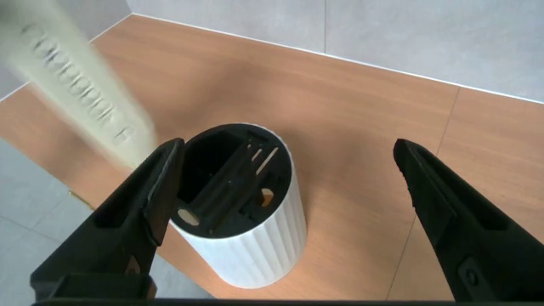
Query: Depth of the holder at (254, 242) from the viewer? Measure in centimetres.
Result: ~28.9 cm
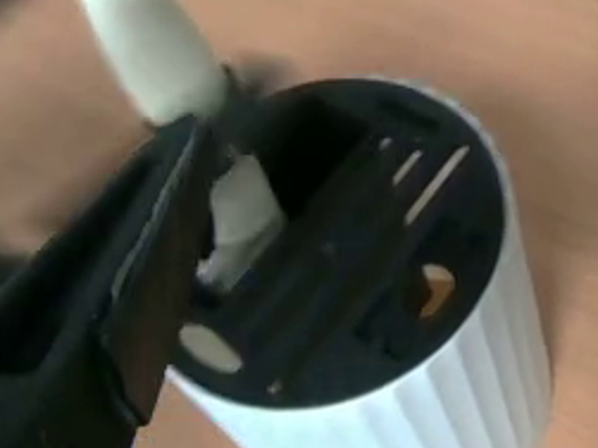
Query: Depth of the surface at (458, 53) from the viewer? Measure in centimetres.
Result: ~60.6 cm
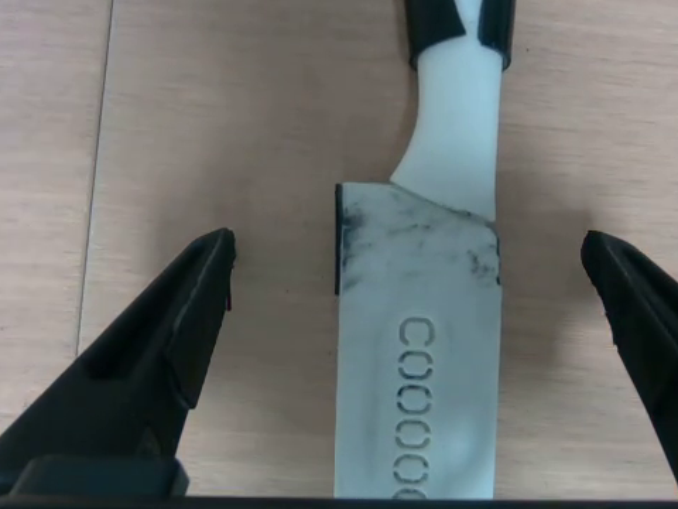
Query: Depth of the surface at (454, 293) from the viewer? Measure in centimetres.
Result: ~12.3 cm
